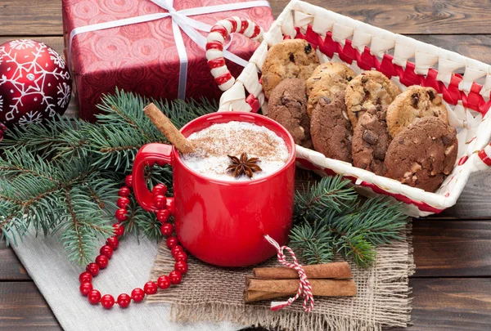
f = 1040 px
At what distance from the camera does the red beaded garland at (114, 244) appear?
765 mm.

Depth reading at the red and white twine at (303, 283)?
712 mm.

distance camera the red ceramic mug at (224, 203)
702 mm.

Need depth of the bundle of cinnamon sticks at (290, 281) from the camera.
719 mm.

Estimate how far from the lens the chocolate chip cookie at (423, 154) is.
762 mm.

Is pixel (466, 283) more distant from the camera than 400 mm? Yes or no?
Yes.

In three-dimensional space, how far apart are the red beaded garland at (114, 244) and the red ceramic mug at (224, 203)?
109 mm.

